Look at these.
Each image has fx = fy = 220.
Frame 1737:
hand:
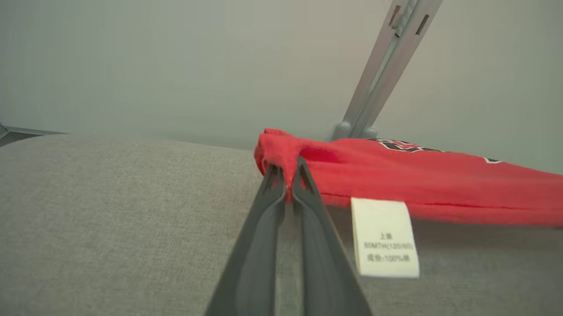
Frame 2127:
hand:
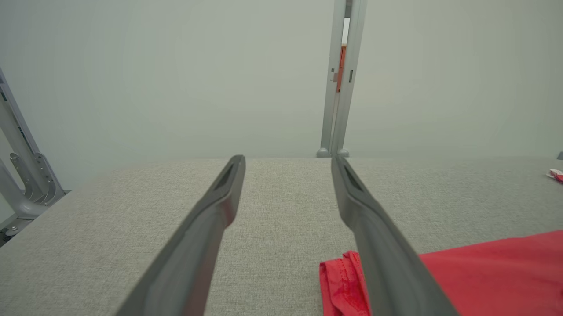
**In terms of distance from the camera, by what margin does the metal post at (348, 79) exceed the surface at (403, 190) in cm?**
about 31.5 centimetres

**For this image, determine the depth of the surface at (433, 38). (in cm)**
about 59.0 centimetres

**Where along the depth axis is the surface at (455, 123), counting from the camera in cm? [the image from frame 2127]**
about 70.6 centimetres

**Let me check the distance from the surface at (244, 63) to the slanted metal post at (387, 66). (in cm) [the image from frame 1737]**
about 29.6 centimetres

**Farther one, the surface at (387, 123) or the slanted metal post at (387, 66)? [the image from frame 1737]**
the surface at (387, 123)

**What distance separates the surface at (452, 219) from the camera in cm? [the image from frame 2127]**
about 27.0 centimetres

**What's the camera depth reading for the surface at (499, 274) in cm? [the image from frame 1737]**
about 19.4 centimetres

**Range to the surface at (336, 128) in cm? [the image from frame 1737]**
about 55.9 centimetres

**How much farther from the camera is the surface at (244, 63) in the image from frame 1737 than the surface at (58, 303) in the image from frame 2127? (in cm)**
27.6 centimetres

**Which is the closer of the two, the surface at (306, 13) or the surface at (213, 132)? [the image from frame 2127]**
the surface at (306, 13)

